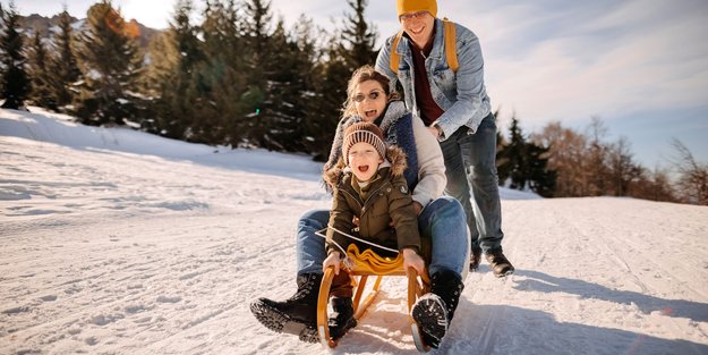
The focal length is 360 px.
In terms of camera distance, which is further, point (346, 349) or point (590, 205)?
point (590, 205)

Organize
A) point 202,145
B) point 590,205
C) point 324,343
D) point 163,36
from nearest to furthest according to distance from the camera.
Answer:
1. point 324,343
2. point 590,205
3. point 202,145
4. point 163,36

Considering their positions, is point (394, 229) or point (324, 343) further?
point (394, 229)

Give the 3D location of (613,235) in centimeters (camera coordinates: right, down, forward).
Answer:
(287, 64, 401)

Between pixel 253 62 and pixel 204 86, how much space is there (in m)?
2.99

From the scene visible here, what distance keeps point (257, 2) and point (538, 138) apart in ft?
111

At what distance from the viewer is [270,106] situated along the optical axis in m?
18.9

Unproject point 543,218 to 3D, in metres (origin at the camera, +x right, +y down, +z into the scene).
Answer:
(2.95, 0.64, 5.66)

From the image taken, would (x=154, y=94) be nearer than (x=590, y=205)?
No

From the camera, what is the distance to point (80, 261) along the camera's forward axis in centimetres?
265

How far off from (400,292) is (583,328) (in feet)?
3.24

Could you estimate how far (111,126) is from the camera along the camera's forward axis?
738 inches

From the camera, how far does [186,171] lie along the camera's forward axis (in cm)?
986

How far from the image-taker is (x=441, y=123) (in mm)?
2244

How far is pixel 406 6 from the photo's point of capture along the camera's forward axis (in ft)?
8.20

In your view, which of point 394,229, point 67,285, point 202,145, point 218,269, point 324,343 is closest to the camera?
point 324,343

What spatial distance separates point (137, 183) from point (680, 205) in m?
10.6

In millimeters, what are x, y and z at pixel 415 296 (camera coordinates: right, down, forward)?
(252, 490, 1494)

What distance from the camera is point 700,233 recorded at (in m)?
3.96

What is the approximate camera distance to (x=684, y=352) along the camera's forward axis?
1.47 meters

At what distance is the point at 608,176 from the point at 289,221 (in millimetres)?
33374

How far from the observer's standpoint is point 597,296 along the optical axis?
7.00 feet

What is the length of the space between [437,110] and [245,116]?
16.3 meters
